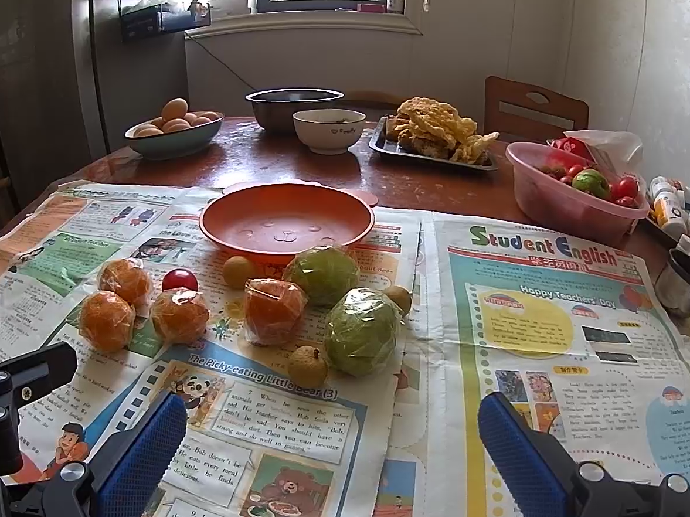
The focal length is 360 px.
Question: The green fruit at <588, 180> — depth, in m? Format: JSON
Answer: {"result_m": 0.317}

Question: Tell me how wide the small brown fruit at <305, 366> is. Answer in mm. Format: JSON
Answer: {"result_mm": 22}

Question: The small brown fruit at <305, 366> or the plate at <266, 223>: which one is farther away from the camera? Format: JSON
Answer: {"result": "plate"}

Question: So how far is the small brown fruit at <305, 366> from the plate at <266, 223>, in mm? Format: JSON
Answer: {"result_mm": 195}

